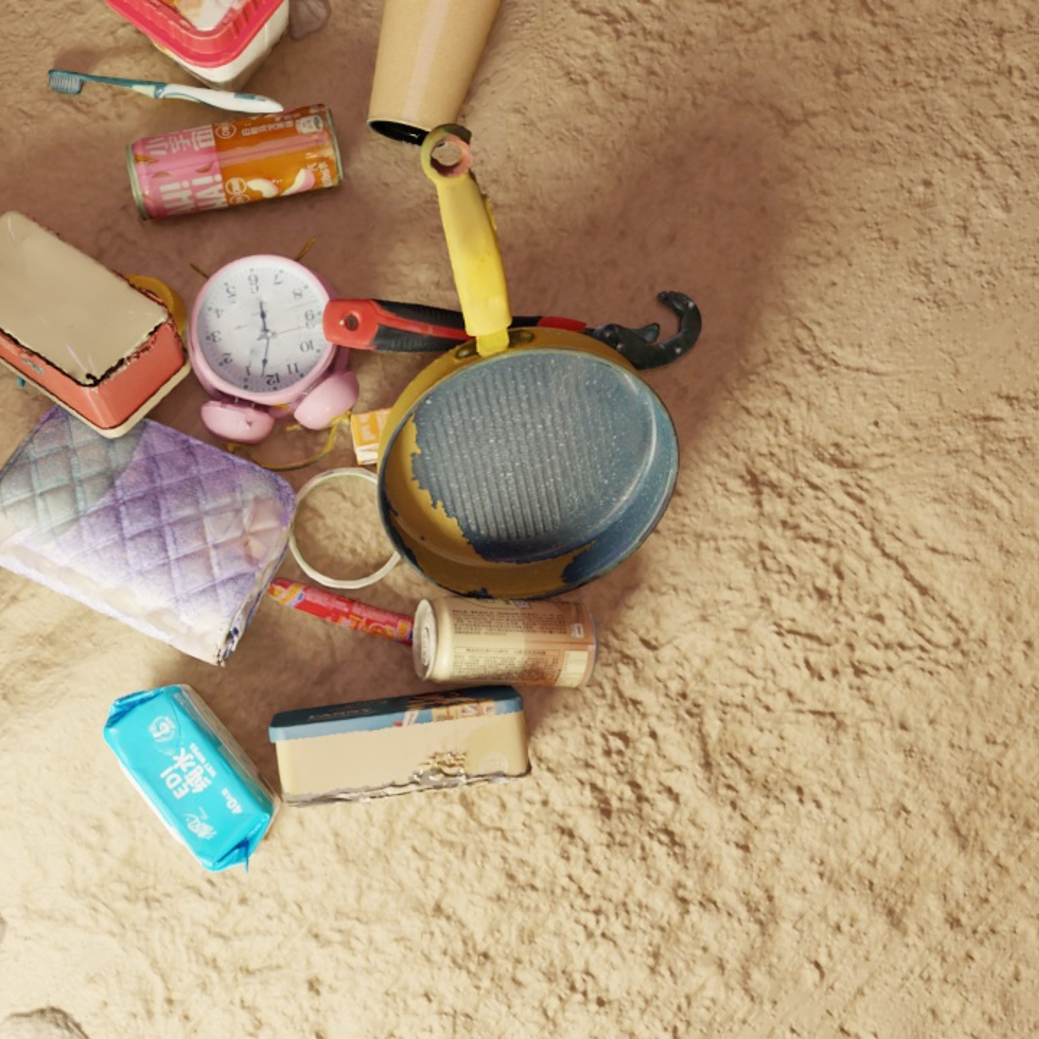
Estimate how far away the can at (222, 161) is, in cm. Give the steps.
Opposite edges: (130, 183), (337, 143)
True span ≈ 15.0 cm
Apparent span = √((337 − 130)² + (183 − 143)²) = 211 px
Focal length ≈ 1320 px
Distance = focal length × true span / apparent span = 1320 × 15.0 / 211 = 93.8 cm
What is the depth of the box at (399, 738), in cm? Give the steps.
Opposite edges: (276, 762), (527, 728)
True span ≈ 17.0 cm
Apparent span = √((527 − 276)² + (762 − 728)²) = 253 px
Distance = focal length × true span / apparent span = 1320 × 17.0 / 253 = 88.7 cm
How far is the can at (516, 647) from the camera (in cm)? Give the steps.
Opposite edges: (412, 639), (596, 645)
True span ≈ 12.4 cm
Apparent span = √((596 − 412)² + (645 − 639)²) = 184 px
Distance = focal length × true span / apparent span = 1320 × 12.4 / 184 = 89.0 cm
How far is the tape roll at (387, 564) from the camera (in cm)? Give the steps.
Opposite edges: (344, 467), (344, 590)
True span ≈ 8.7 cm
Apparent span = 590 − 467 = 123 px
Distance = focal length × true span / apparent span = 1320 × 8.7 / 123 = 93.4 cm
